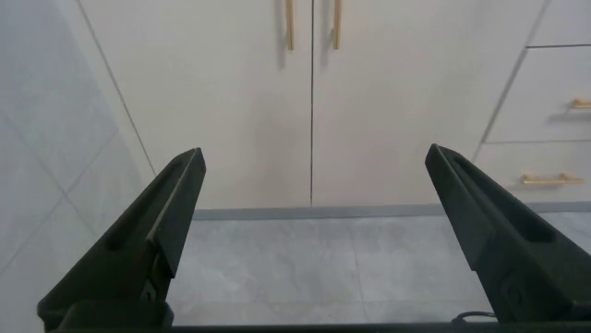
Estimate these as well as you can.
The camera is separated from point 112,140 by 65.8 cm.
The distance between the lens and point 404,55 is 56.7 cm.
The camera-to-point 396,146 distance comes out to 71.3 cm.
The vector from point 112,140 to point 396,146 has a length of 64.4 cm.
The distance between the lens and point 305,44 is 55.6 cm.
